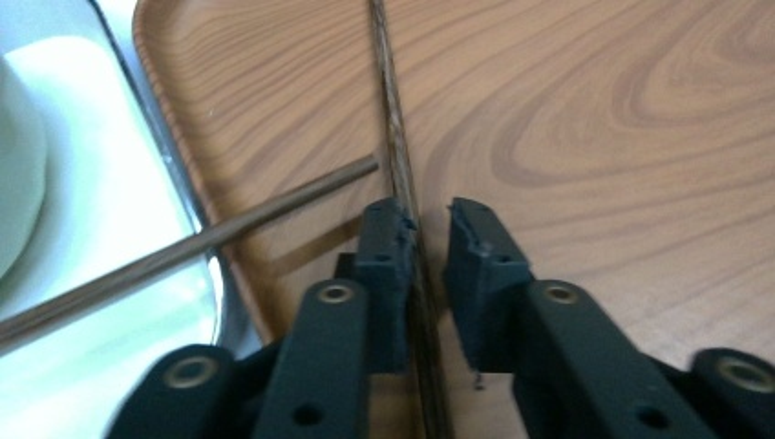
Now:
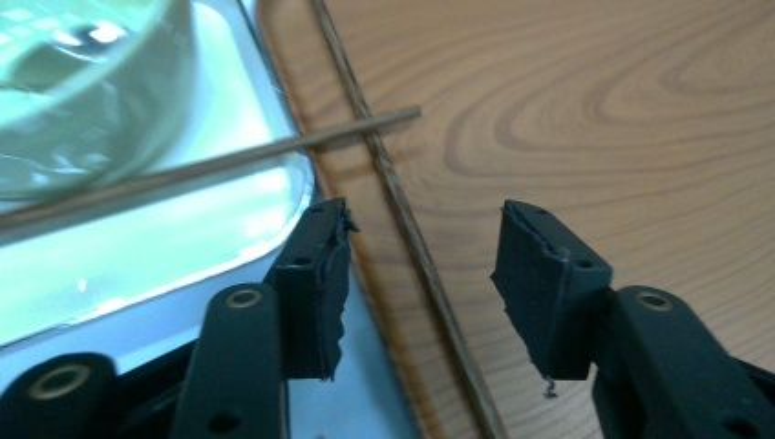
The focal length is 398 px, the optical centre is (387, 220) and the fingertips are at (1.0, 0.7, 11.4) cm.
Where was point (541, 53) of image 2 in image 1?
[547, 34]
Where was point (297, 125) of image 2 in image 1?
[201, 208]
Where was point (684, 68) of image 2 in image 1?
[751, 24]
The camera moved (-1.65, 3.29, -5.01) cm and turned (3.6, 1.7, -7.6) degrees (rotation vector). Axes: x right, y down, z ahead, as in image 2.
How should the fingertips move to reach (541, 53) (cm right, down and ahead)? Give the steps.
In image 1: (547, 34)
Lens distortion: small
Without the rotation = (547, 34) rotated by (-3.6, -1.7, 7.6) degrees = (550, 86)
Parallax in y = 86 - 53 = 33 px
Pixels from centre = 86 - 220 = -134 px
Depth = (focal length * move down - pixels from centre * move ahead) / parallax = (398 * 3.29 - (-134) * (-5.01)) / 33 = (1309.42 - 671.34) / 33 = 638.08 / 33 = 19.3 cm
Right of the camera = (x - centre x) * depth / focal length = (541 - 387) * 19.3 / 398 = 7.5 cm
Down from the camera = (y - centre y) * depth / focal length = (53 - 220) * 19.3 / 398 = -8.1 cm
Offset = (right, down, depth) - fingertips = (7.5, -8.1, 19.3) - (1.0, 0.7, 11.4) = (6.5, -8.8, 7.9) cm
If I closed now, would that point be between the fingertips? no
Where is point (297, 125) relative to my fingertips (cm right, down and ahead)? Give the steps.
In image 1: (201, 208)
Lens distortion: small
Without the rotation = (201, 208) rotated by (-3.6, -1.7, 7.6) degrees = (188, 207)
Parallax in x = 188 - 297 = -109 px
Pixels from centre = 188 - 387 = -199 px
Depth = (focal length * move right - pixels from centre * move ahead) / parallax = (398 * (-1.65) - (-199) * (-5.01)) / (-109) = (-656.7 - 996.99) / (-109) = -1653.69 / (-109) = 15.2 cm
Right of the camera = (x - centre x) * depth / focal length = (297 - 387) * 15.2 / 398 = -3.4 cm
Down from the camera = (y - centre y) * depth / focal length = (125 - 220) * 15.2 / 398 = -3.6 cm
Offset = (right, down, depth) - fingertips = (-3.4, -3.6, 15.2) - (1.0, 0.7, 11.4) = (-4.4, -4.3, 3.8) cm
If I closed now, would that point be between the fingertips? no
